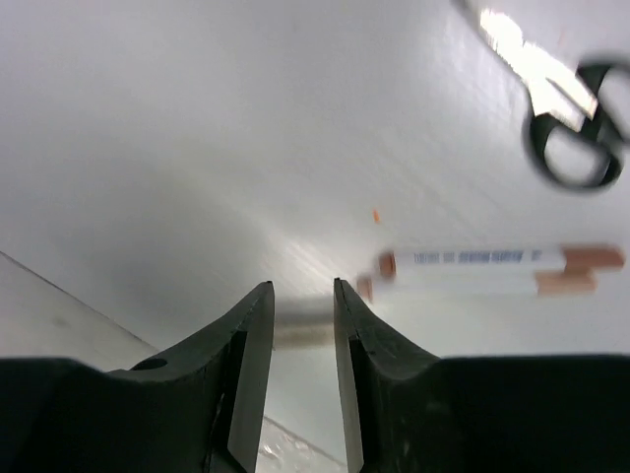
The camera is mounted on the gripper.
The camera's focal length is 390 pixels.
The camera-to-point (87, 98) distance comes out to 19cm.
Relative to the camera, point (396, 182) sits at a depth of 20cm.
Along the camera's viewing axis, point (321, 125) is 19cm out.
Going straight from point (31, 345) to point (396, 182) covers 23cm.
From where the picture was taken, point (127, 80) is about 18cm away.
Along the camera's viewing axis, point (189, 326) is 22cm out.
